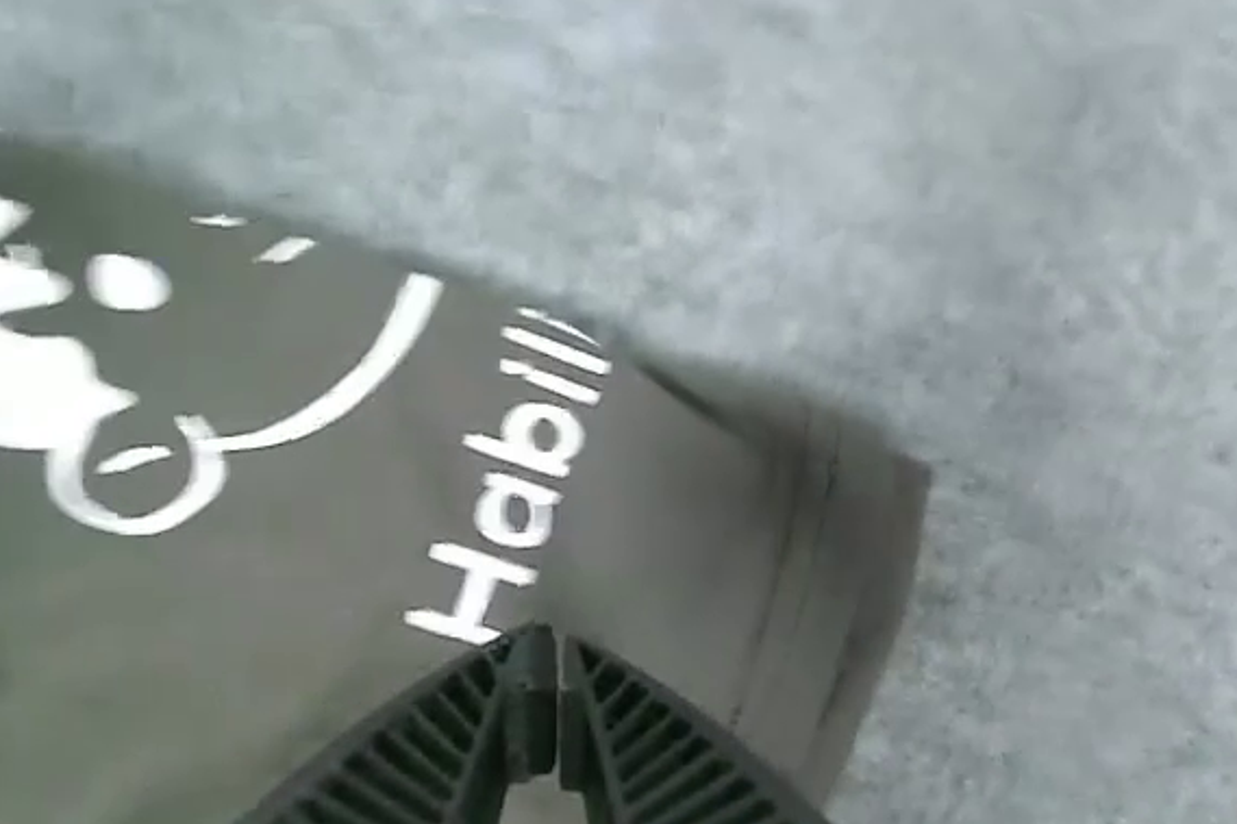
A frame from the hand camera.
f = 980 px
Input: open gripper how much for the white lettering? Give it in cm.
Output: 1.6 centimetres
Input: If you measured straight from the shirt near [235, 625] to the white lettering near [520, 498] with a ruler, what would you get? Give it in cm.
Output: 5.8 centimetres
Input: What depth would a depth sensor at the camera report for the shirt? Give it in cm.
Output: 18.4 centimetres
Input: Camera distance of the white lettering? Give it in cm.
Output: 19.7 centimetres
